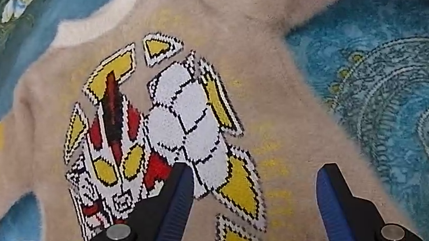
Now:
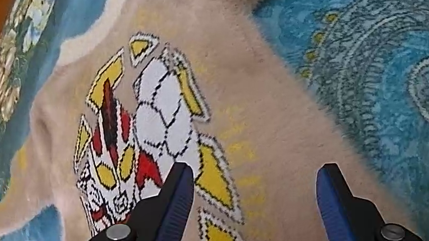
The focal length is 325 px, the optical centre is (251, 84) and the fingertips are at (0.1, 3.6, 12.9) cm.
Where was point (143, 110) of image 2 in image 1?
[159, 112]
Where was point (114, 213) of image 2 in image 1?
[113, 211]
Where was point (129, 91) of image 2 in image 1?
[141, 89]
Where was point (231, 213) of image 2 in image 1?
[254, 222]
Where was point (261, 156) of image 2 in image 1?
[294, 173]
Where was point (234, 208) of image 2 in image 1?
[258, 217]
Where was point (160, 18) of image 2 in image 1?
[186, 23]
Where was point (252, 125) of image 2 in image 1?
[287, 145]
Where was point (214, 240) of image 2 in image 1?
out of view
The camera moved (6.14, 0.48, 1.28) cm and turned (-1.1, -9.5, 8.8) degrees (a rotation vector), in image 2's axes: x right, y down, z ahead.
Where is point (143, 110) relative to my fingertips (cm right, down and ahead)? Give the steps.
In image 1: (159, 112)
Lens distortion: small
Corrected for the turn = (159, 112) rotated by (1.1, 9.5, -8.8) degrees = (220, 114)
Parallax in x = 220 - 143 = 77 px
Pixels from centre = 220 - 251 = -31 px
Depth = (focal length * move right - pixels from centre * move ahead) / parallax = (325 * 6.14 - (-31) * 1.28) / 77 = (1995.5 - (-39.68)) / 77 = 2035.18 / 77 = 26.4 cm
Right of the camera ≈ -9.1 cm
Down from the camera ≈ 2.2 cm
From the fingertips = (right, down, depth) - fingertips = (-9.1, 2.2, 26.4) - (0.1, 3.6, 12.9) = (-9.2, -1.4, 13.5) cm
Between the fingers? no
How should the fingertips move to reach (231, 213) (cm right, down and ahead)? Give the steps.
In image 1: (254, 222)
Lens distortion: large, but it mostly cancels out here
Corrected for the turn = (254, 222) rotated by (1.1, 9.5, -8.8) degrees = (329, 211)
Parallax in x = 329 - 231 = 98 px
Pixels from centre = 329 - 251 = 78 px
Depth = (focal length * move right - pixels from centre * move ahead) / parallax = (325 * 6.14 - 78 * 1.28) / 98 = (1995.5 - 99.84) / 98 = 1895.66 / 98 = 19.3 cm
Right of the camera ≈ -1.2 cm
Down from the camera ≈ 8.2 cm
From the fingertips = (right, down, depth) - fingertips = (-1.2, 8.2, 19.3) - (0.1, 3.6, 12.9) = (-1.3, 4.6, 6.4) cm
Between the fingers? no
